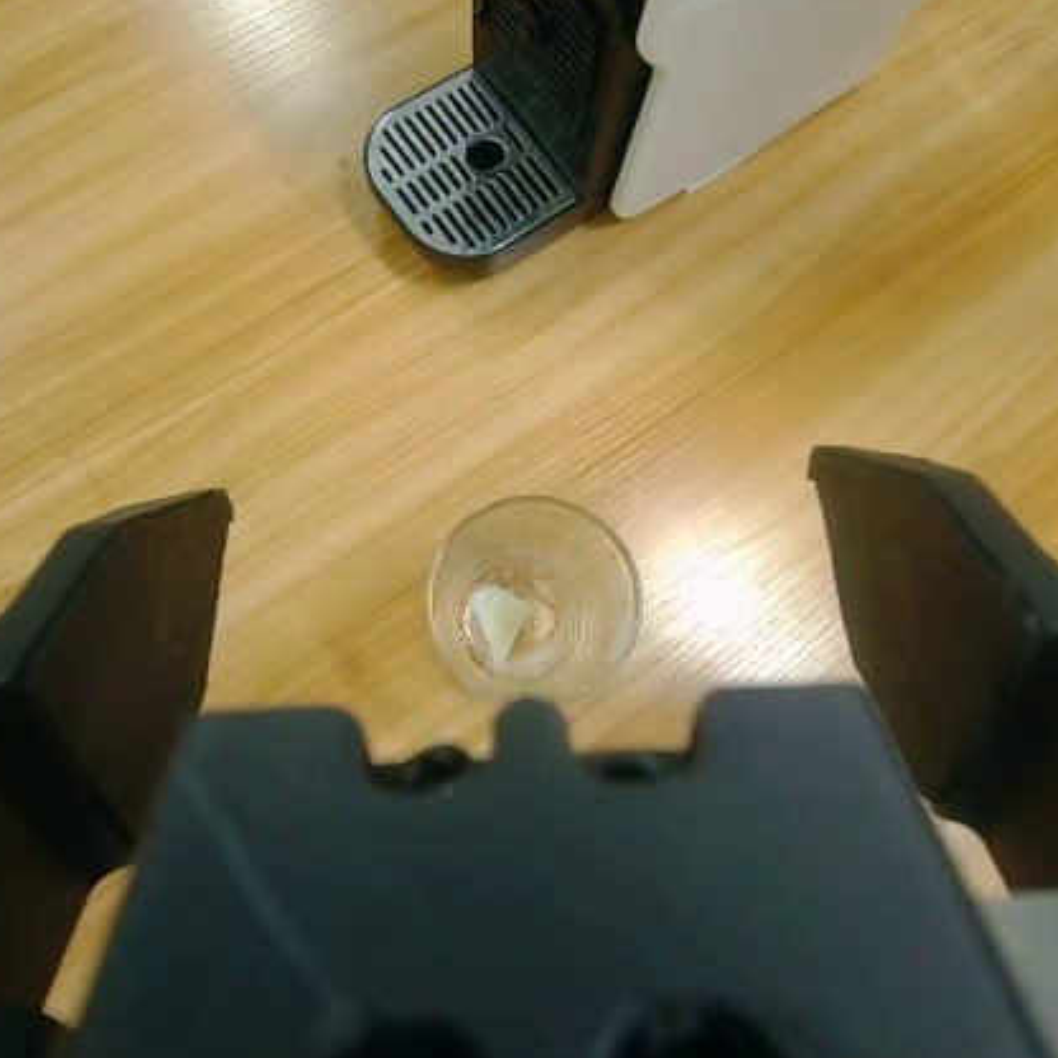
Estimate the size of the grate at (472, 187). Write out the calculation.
Physical size ~ 8.3 cm
Endpoints: (409, 103), (514, 243)
Size in the image = sqrt((514 - 409)**2 + (243 - 103)**2) = 175 px
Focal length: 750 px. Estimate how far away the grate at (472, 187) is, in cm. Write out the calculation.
Distance from the camera = focal length * physical size / size in the image = 750 * 8.3 / 175 = 35.6 cm
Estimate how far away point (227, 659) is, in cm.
31.6
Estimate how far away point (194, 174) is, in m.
0.355
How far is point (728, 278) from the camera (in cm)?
37.6
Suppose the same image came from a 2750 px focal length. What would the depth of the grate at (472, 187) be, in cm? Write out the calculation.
Distance from the camera = focal length * physical size / size in the image = 2750 * 8.3 / 175 = 130.4 cm
